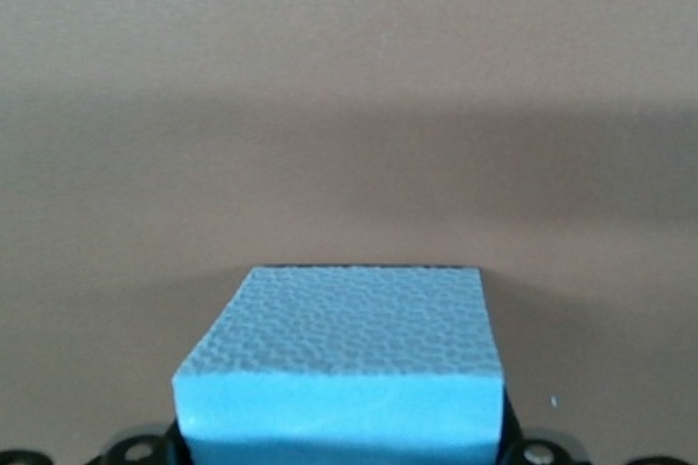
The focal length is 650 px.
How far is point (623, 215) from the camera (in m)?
0.164
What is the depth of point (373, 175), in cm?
16.5
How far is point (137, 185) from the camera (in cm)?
16.9
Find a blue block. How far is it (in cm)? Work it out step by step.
Position in the image: (339, 399)
Edge pixels: (177, 411), (502, 411)
Apparent size = 502 - 177 = 325 px
Actual size: about 6.0 cm
Distance = focal length * actual size / apparent size = 650 * 6.0 / 325 = 12.0 cm
